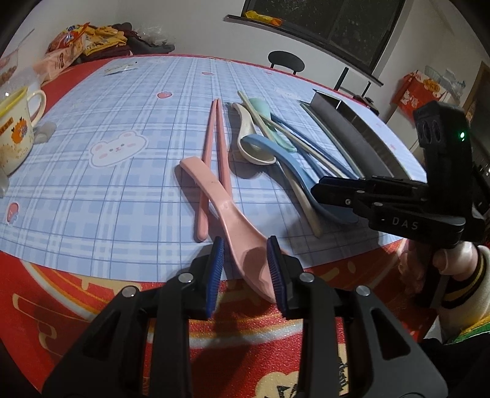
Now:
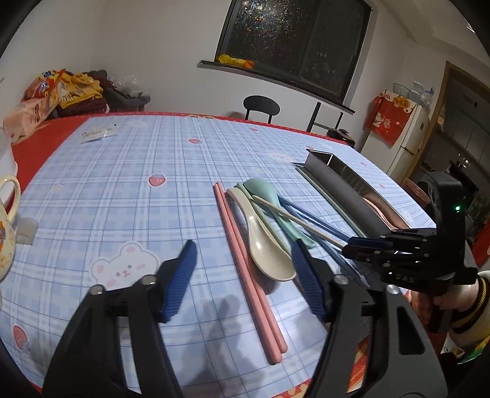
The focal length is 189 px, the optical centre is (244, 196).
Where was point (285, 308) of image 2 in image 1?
[249, 194]
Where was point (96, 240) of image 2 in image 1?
[102, 131]
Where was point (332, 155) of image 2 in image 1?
[341, 101]
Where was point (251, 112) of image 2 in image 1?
[275, 66]
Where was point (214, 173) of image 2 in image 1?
[217, 94]
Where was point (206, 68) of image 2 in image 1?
[232, 22]
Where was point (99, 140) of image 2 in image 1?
[119, 72]
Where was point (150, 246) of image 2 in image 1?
[144, 133]
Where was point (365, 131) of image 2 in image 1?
[392, 106]
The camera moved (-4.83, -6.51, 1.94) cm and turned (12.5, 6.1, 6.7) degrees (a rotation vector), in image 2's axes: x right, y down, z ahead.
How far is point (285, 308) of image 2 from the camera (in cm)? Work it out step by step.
In image 1: (249, 194)
Lens distortion: too large to triangulate
Depth by eye ≈ 14.5 cm
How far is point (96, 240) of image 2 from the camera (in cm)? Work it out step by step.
In image 1: (102, 131)
Lens distortion: too large to triangulate
Depth by eye ≈ 14.1 cm
